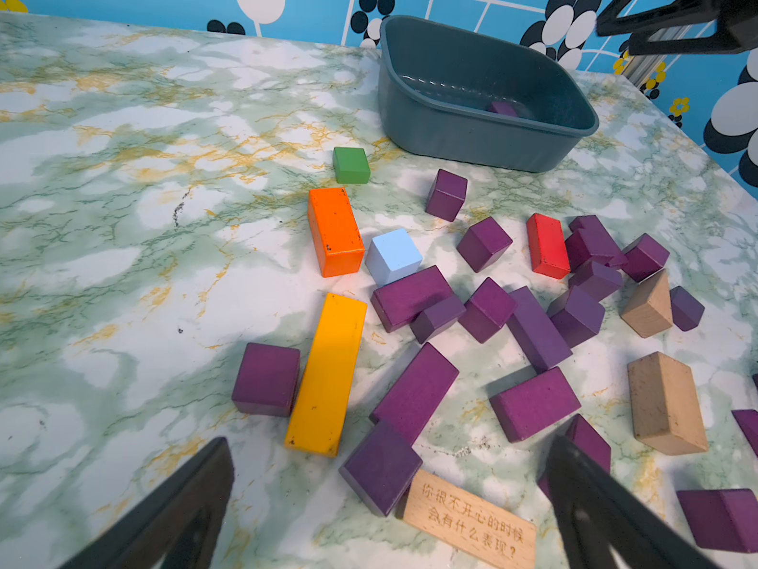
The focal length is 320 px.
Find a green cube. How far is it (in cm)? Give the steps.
Location: (350, 161)
Edges: (351, 147), (351, 183)
Size in the image = 183 - 147 = 36 px
Actual size ≈ 3.3 cm
Distance from the camera = focal length × actual size / size in the image = 320 × 3.3 / 36 = 29.3 cm
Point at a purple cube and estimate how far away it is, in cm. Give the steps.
Location: (411, 401)
Edges: (397, 379), (436, 408)
Size in the image = √((436 - 397)² + (408 - 379)²) = 49 px
Actual size ≈ 2.9 cm
Distance from the camera = focal length × actual size / size in the image = 320 × 2.9 / 49 = 18.9 cm
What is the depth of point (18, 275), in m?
0.19
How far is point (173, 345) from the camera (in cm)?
19.6
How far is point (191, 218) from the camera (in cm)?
24.4
